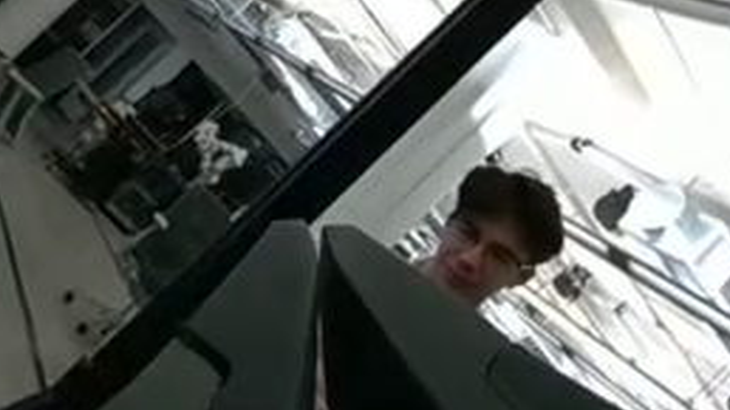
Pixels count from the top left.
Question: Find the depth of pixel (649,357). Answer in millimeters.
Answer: Somewhere near 5449 millimeters.

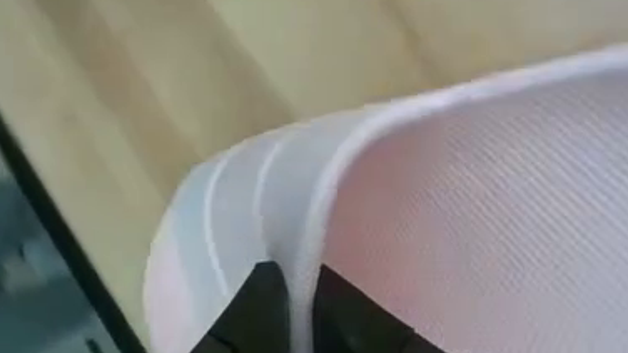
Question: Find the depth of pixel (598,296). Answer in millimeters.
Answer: Somewhere near 138 millimeters.

